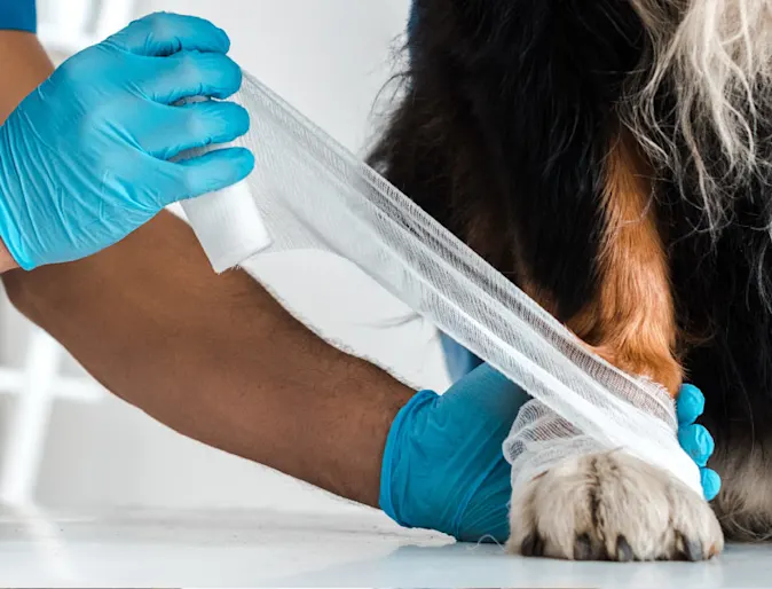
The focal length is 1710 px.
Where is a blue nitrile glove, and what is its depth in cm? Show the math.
Pixel: (472, 458)
Endpoints: (383, 472), (696, 415)
Apparent size = sqrt((696 - 383)^2 + (472 - 415)^2) = 318 px
True size: about 15.7 cm
Depth = focal length * true size / apparent size = 1710 * 15.7 / 318 = 84.4 cm
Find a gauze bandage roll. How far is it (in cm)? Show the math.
Pixel: (436, 289)
Endpoints: (239, 142), (698, 481)
Apparent size = sqrt((698 - 239)^2 + (481 - 142)^2) = 571 px
True size: about 25.9 cm
Depth = focal length * true size / apparent size = 1710 * 25.9 / 571 = 77.6 cm
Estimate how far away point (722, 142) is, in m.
0.814
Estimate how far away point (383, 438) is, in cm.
88.3
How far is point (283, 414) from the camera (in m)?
0.927
